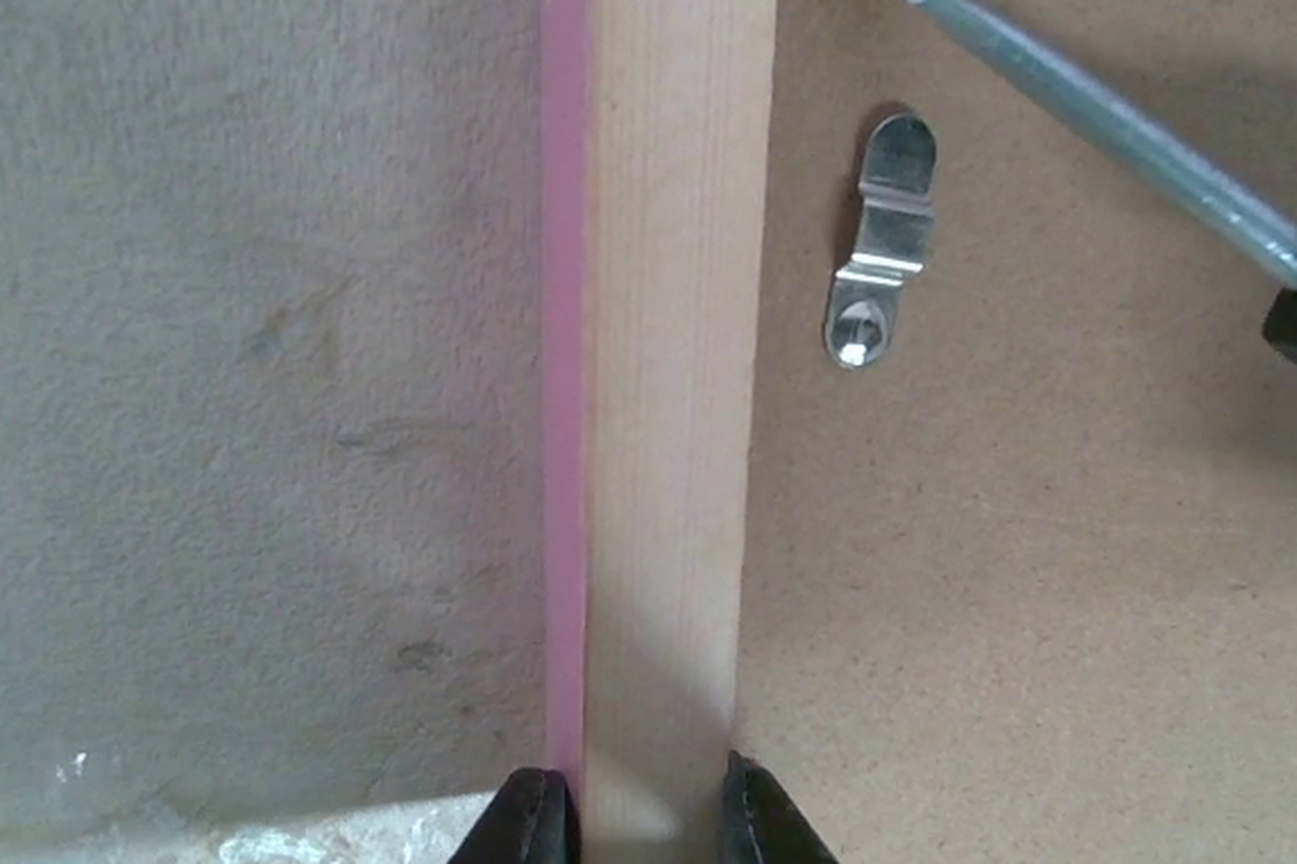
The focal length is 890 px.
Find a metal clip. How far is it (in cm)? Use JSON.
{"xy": [892, 241], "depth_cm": 8.1}
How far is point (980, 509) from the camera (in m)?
0.09
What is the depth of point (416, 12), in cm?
7.7
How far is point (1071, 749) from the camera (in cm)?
10.6
